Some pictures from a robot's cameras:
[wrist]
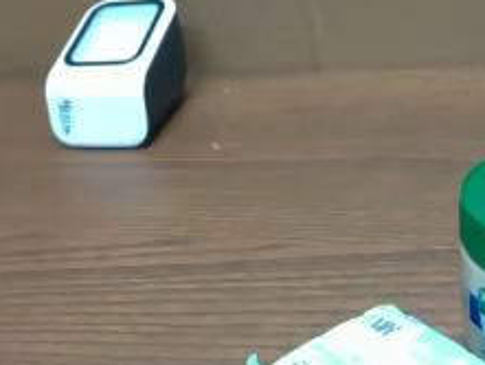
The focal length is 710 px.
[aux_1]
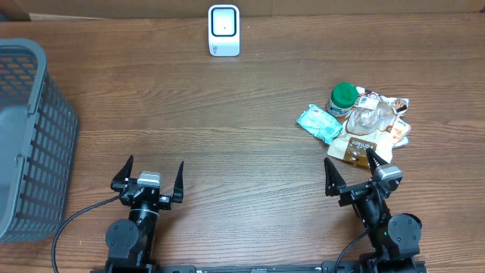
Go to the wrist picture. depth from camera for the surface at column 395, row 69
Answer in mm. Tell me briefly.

617 millimetres.

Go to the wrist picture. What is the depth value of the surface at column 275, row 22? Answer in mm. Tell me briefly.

Estimated at 639 millimetres.

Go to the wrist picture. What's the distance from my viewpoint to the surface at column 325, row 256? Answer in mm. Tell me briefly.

Somewhere near 416 millimetres.

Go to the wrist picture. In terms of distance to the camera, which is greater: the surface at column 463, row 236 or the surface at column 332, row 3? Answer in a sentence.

The surface at column 332, row 3 is deeper.

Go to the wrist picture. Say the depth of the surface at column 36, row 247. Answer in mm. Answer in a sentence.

The depth is 479 millimetres.

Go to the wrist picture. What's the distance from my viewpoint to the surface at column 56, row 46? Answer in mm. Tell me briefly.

About 735 millimetres.

